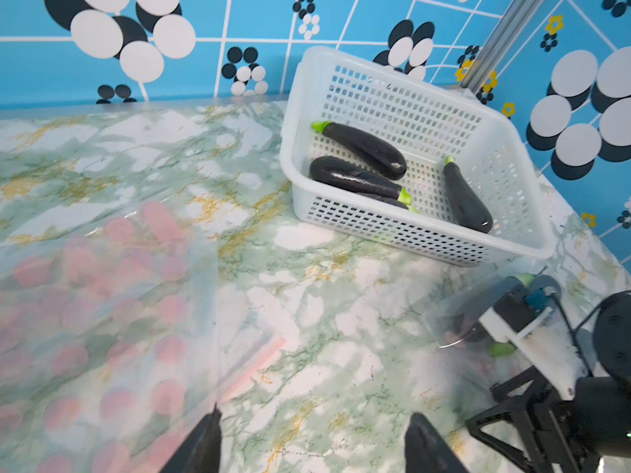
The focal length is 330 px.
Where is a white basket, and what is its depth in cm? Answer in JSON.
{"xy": [436, 123], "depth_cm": 54.7}
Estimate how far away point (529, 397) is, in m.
0.30
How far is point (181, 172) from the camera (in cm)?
44.1
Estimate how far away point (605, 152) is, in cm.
64.9
